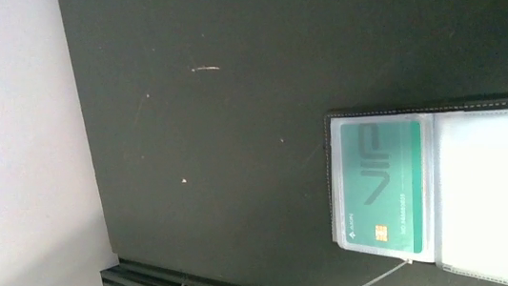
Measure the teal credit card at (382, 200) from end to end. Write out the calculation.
Actual size ≈ 8.4 cm
Edges: (380, 123), (384, 248)
Size in pixels = sqrt((384 - 380)^2 + (248 - 123)^2) = 125 px
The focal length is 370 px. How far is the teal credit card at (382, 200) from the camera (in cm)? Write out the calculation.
Distance = focal length * actual size / size in pixels = 370 * 8.4 / 125 = 24.9 cm
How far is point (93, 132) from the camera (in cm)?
57.2
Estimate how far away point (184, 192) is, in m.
0.431
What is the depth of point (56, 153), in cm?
61.8
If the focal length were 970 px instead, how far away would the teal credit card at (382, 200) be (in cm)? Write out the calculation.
Distance = focal length * actual size / size in pixels = 970 * 8.4 / 125 = 65.2 cm
